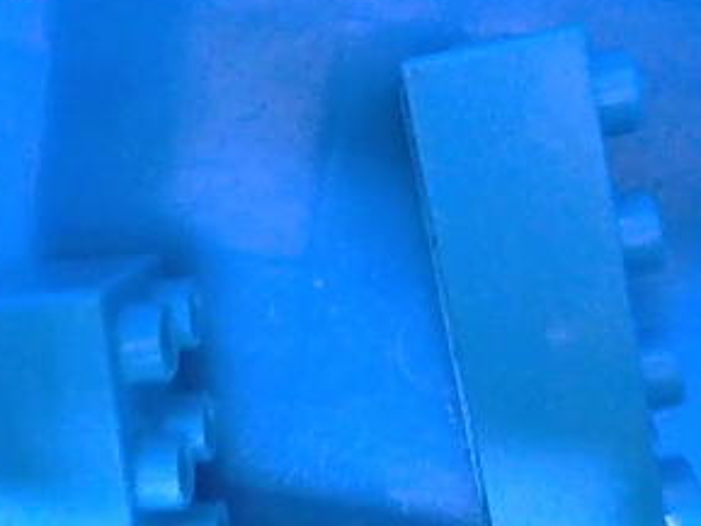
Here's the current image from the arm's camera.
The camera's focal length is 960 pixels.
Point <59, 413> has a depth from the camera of 0.106 metres.
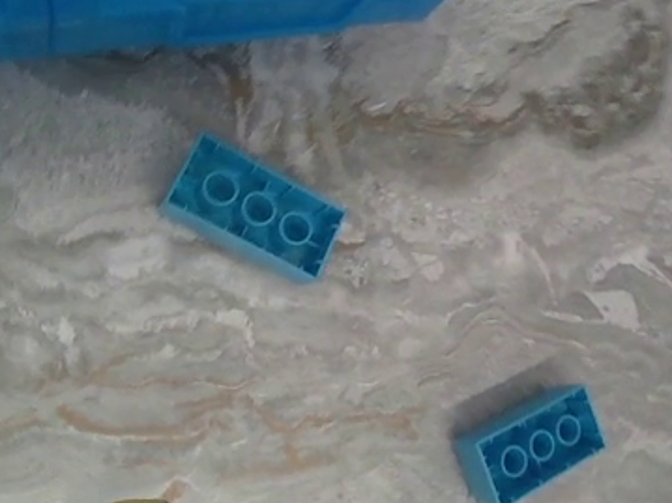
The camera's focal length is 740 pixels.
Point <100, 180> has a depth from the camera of 0.287 metres.
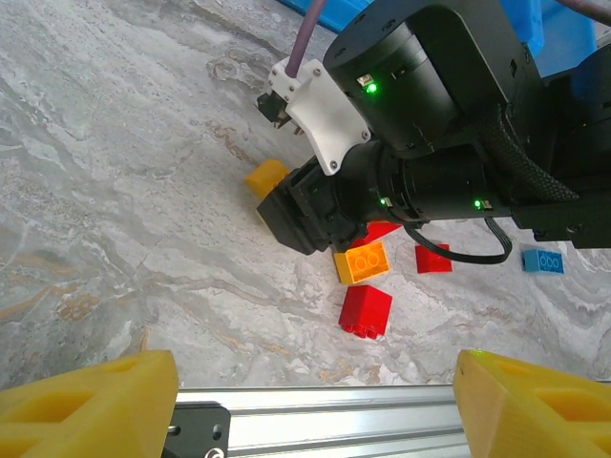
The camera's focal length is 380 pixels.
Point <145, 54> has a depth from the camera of 0.313 metres.
